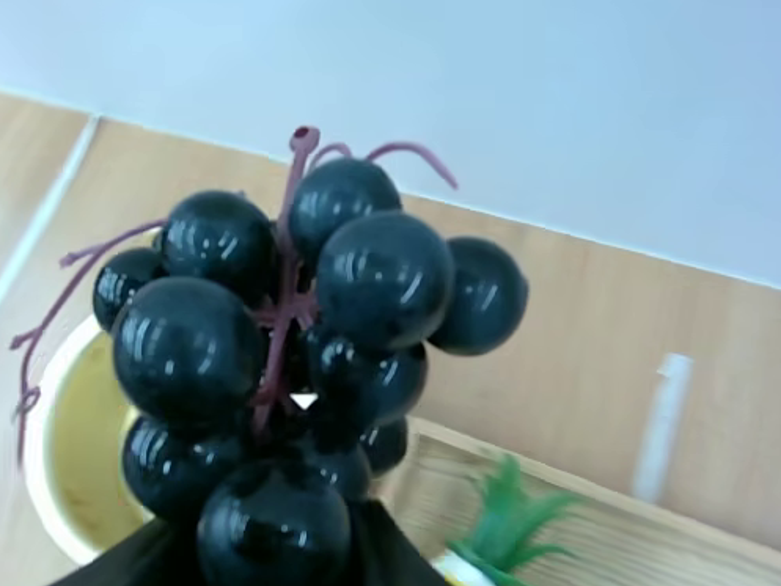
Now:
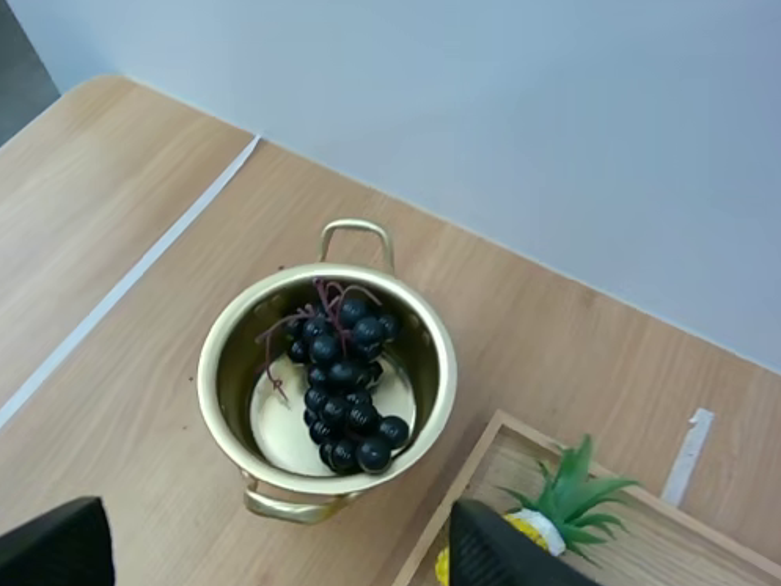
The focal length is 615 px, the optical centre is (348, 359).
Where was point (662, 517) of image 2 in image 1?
[635, 517]
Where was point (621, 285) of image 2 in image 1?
[551, 214]
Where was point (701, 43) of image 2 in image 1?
out of view
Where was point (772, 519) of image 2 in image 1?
[775, 484]
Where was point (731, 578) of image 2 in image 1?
[729, 576]
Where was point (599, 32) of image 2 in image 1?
out of view
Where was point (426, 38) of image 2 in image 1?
out of view
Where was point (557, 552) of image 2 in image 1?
out of view
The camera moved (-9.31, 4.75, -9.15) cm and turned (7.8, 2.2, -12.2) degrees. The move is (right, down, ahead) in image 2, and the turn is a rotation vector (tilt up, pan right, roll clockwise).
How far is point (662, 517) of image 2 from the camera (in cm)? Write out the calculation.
Match in image 1: (635, 517)
Lens distortion: small
With the camera's turn undone = (635, 517) rotated by (-7.8, -2.2, 12.2) degrees = (571, 664)
Parallax in y = 664 - 517 = 147 px
Pixels from centre = 664 - 359 = 305 px
Depth = (focal length * move down - pixels from centre * move ahead) / parallax = (615 * 4.75 - 305 * (-9.15)) / 147 = (2921.25 - (-2790.75)) / 147 = 5712 / 147 = 38.9 cm
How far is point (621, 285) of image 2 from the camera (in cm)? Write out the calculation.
Match in image 1: (551, 214)
Lens distortion: small
With the camera's turn undone = (551, 214) rotated by (-7.8, -2.2, 12.2) degrees = (538, 343)
Parallax in x = 538 - 621 = -83 px
Pixels from centre = 538 - 348 = 190 px
Depth = (focal length * move right - pixels from centre * move ahead) / parallax = (615 * (-9.31) - 190 * (-9.15)) / (-83) = (-5725.65 - (-1738.5)) / (-83) = -3987.15 / (-83) = 48.0 cm
